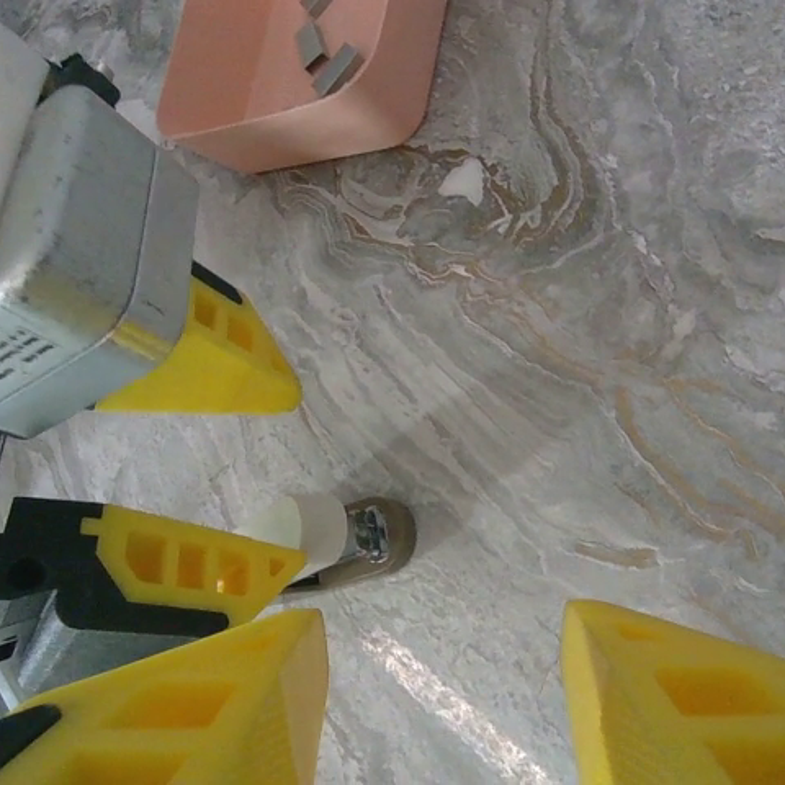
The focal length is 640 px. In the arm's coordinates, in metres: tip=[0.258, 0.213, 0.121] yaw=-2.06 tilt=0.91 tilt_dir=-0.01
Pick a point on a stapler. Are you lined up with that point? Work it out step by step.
Stapler: at (358, 537)
Spot straight below the gripper: (635, 621)
Gap right in the image ≈ -0.081 m
Gap up in the image ≈ 0.026 m
Image right, in the arm's axes = (cos(yaw), sin(yaw)) = (cos(-2.06), sin(-2.06)) = (-0.470, -0.883)
Image up, in the arm's axes = (-sin(yaw), cos(yaw)) = (0.883, -0.470)
Move = gap right · image right + gap up · image up = -0.081 · (-0.470, -0.883) + 0.026 · (0.883, -0.470) = (0.061, 0.059) m
Target = tip + move = (0.258, 0.213) + (0.061, 0.059) = (0.319, 0.272) m
Length of the move = √(0.061² + 0.059²) = 0.085 m
Lined up (within 0.02 m)? 0.085 ≥ 0.02, so no
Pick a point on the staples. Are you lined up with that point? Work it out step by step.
Staples: at (337, 69)
Spot straight below the gripper: (635, 621)
Gap right in the image ≈ -0.103 m
Gap up in the image ≈ 0.238 m
Image right, in the arm's axes = (cos(yaw), sin(yaw)) = (cos(-2.06), sin(-2.06)) = (-0.470, -0.883)
Image up, in the arm's axes = (-sin(yaw), cos(yaw)) = (0.883, -0.470)
Move = gap right · image right + gap up · image up = -0.103 · (-0.470, -0.883) + 0.238 · (0.883, -0.470) = (0.259, -0.021) m
Target = tip + move = (0.258, 0.213) + (0.259, -0.021) = (0.517, 0.192) m
Length of the move = √(0.259² + (-0.021)²) = 0.260 m
Lined up (within 0.02 m)? 0.260 ≥ 0.02, so no
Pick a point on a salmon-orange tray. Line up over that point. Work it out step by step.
Salmon-orange tray: at (265, 123)
Spot straight below the gripper: (635, 621)
Gap right in the image ≈ -0.111 m
Gap up in the image ≈ 0.188 m
Image right, in the arm's axes = (cos(yaw), sin(yaw)) = (cos(-2.06), sin(-2.06)) = (-0.470, -0.883)
Image up, in the arm's axes = (-sin(yaw), cos(yaw)) = (0.883, -0.470)
Move = gap right · image right + gap up · image up = -0.111 · (-0.470, -0.883) + 0.188 · (0.883, -0.470) = (0.218, 0.010) m
Target = tip + move = (0.258, 0.213) + (0.218, 0.010) = (0.476, 0.223) m
Length of the move = √(0.218² + 0.010²) = 0.218 m
Already lined up (within 0.02 m)? 0.218 ≥ 0.02, so no
